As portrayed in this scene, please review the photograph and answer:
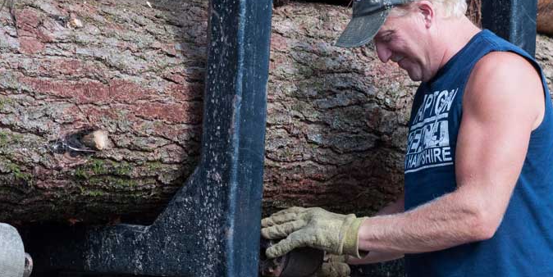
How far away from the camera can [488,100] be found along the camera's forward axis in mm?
5526

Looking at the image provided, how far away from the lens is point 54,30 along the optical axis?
562 cm

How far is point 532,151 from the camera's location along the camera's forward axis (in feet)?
19.1

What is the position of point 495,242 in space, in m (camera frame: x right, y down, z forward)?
(0.53, 0.25, 5.68)

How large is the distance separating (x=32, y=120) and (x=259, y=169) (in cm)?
55

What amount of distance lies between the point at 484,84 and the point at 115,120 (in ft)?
2.93

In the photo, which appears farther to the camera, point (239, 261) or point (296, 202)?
point (296, 202)

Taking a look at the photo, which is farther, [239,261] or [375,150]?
[375,150]

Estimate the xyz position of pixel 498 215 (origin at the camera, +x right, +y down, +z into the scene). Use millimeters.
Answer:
(515, 180, 5481)

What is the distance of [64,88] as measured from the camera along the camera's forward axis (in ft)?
18.3

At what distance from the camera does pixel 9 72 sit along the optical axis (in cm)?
543

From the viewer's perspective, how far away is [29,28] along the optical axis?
5.56m

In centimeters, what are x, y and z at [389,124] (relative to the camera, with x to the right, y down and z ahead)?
(31, -4, 660)

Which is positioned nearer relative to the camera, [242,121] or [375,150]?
[242,121]

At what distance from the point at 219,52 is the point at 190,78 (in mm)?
257

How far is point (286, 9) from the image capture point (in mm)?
6556

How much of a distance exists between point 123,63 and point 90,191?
1.13 feet

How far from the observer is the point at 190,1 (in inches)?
248

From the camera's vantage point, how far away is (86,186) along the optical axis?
5826 mm

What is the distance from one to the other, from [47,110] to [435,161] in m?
0.98

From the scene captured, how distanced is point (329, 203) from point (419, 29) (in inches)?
31.6
